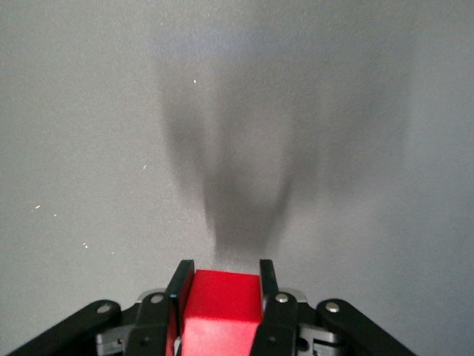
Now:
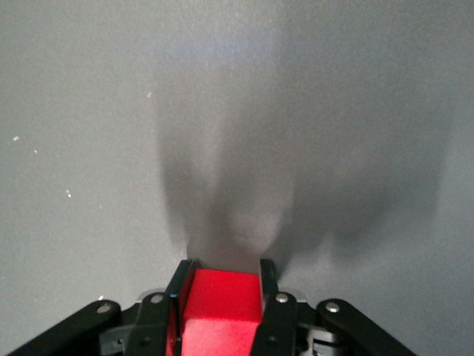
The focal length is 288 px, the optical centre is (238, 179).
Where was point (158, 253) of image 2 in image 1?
[163, 283]
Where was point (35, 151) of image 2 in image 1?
[54, 215]
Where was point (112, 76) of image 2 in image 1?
[113, 155]
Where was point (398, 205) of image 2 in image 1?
[340, 232]
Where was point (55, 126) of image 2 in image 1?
[69, 195]
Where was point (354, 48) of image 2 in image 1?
[296, 125]
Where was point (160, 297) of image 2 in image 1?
on the gripper
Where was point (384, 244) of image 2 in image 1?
[333, 260]
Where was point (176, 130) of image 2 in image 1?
[168, 192]
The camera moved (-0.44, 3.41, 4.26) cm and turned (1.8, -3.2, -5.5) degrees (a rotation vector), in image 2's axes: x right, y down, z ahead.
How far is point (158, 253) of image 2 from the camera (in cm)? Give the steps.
In image 1: (163, 283)
Lens distortion: small
Corrected for the turn = (163, 283) rotated by (-1.8, 3.2, 5.5) degrees = (169, 285)
Shift in y = 285 − 253 = 32 px
Pixels from centre = 285 − 179 = 106 px
Depth = (focal length × move down − pixels from centre × move ahead) / shift = (288 × 3.41 − 106 × 4.26) / 32 = (982.08 − 451.56) / 32 = 530.52 / 32 = 16.6 cm
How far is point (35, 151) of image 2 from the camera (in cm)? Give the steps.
In image 1: (54, 215)
Lens distortion: small
Corrected for the turn = (54, 215) rotated by (-1.8, 3.2, 5.5) degrees = (72, 206)
Shift in y = 206 − 151 = 55 px
Pixels from centre = 206 − 179 = 27 px
Depth = (focal length × move down − pixels from centre × move ahead) / shift = (288 × 3.41 − 27 × 4.26) / 55 = (982.08 − 115.02) / 55 = 867.06 / 55 = 15.8 cm
